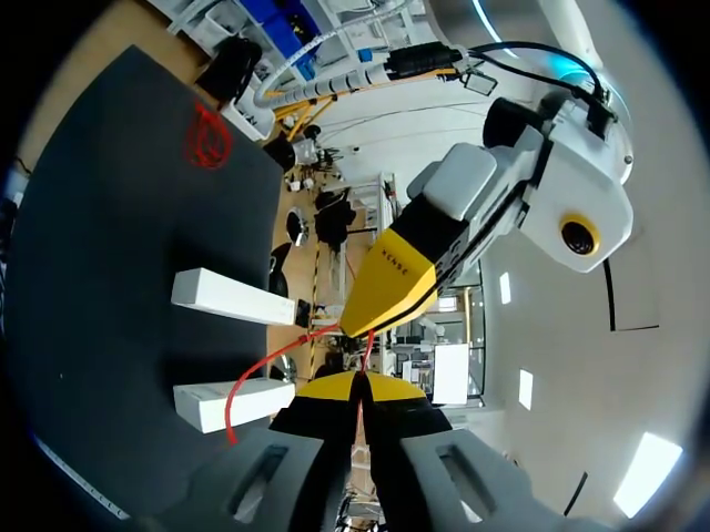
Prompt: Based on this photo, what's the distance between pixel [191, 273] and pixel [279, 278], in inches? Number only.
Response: 33.8

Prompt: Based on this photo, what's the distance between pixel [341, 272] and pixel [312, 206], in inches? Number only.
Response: 30.8

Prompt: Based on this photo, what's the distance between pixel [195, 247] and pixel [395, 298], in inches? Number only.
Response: 19.2

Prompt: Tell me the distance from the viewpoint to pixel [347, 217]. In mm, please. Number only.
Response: 1998

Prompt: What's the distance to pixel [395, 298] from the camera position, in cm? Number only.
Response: 9.1

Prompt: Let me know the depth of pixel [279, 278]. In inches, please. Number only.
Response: 46.3

